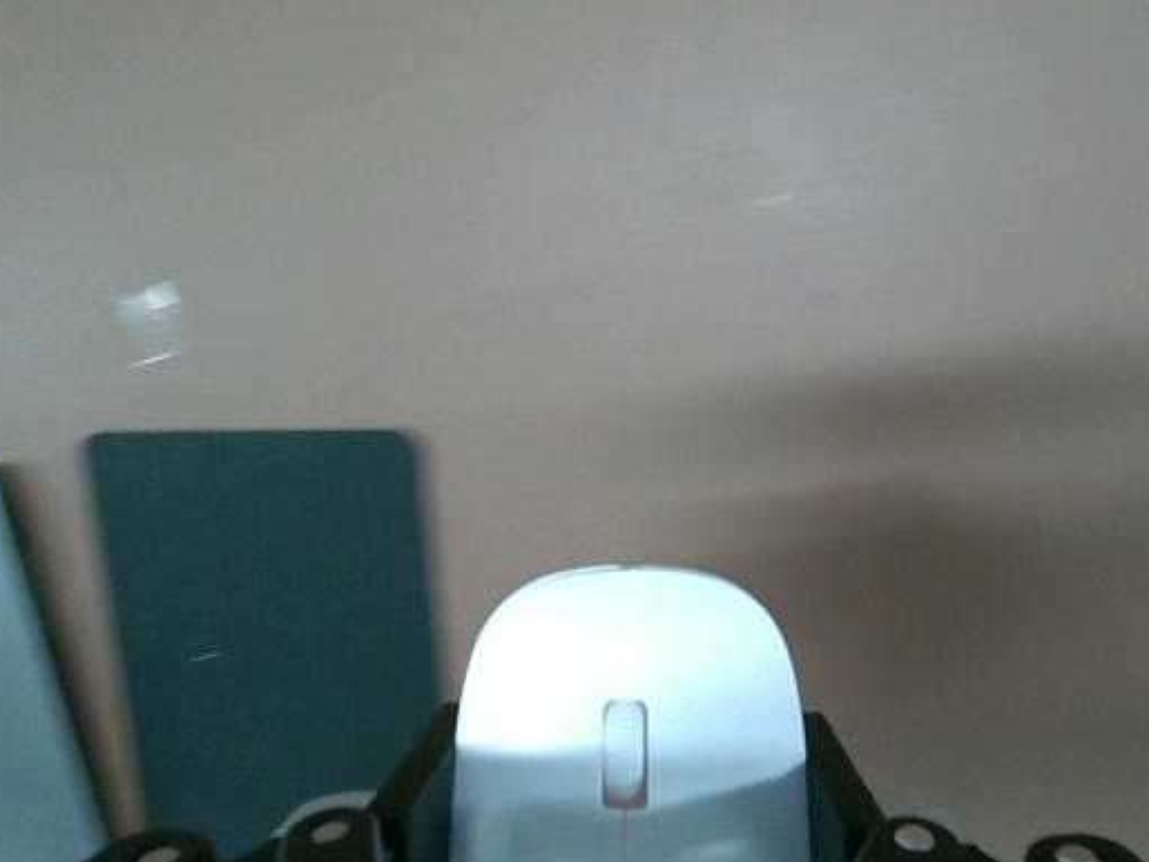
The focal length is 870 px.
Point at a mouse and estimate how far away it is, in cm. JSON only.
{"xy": [632, 800], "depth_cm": 13.3}
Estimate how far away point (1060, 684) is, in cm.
31.7
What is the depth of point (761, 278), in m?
0.31
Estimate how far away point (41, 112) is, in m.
0.35
